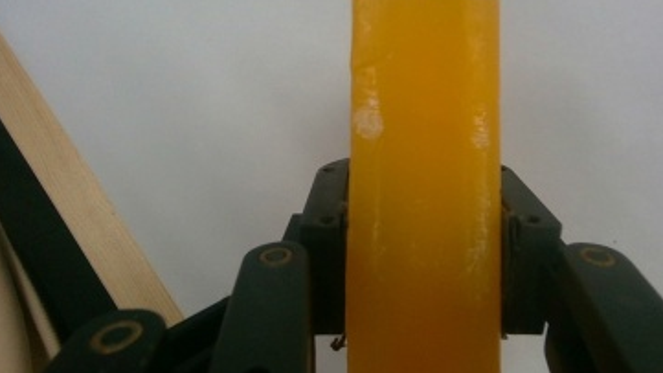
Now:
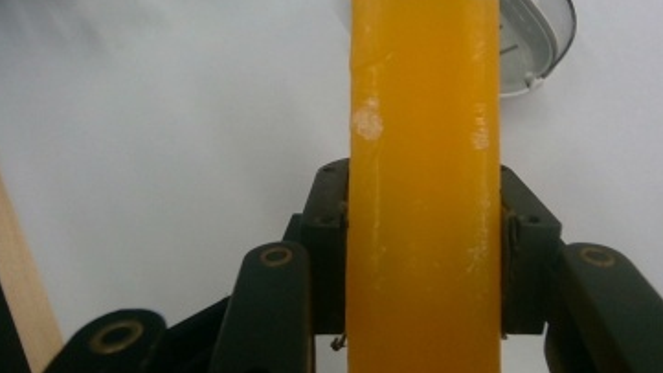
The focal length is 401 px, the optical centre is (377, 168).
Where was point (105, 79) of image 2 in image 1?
out of view
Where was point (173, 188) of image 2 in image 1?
[226, 10]
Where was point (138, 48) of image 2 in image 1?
out of view
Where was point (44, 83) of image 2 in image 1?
out of view
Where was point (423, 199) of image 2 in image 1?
moved
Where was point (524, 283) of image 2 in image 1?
on the gripper
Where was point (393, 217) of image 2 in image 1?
moved
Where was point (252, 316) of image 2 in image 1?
on the gripper
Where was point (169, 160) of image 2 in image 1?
out of view
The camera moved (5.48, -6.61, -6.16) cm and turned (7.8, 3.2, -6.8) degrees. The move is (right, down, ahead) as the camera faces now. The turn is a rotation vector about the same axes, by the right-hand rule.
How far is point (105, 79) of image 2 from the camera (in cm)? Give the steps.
Same point in image 1: out of view, so can't triangulate
Depth by eye ~ 25.8 cm
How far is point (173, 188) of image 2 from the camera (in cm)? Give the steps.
Same point in image 1: (226, 10)
Lens distortion: small
Without the rotation = (226, 10) rotated by (-7.8, -3.2, 6.8) degrees = (224, 50)
Shift in y = 50 - 188 = -138 px
Pixels from centre = 50 - 168 = -118 px
Depth = (focal length * move down - pixels from centre * move ahead) / shift = (401 * (-6.61) - (-118) * (-6.16)) / (-138) = (-2650.61 - 726.88) / (-138) = -3377.49 / (-138) = 24.5 cm
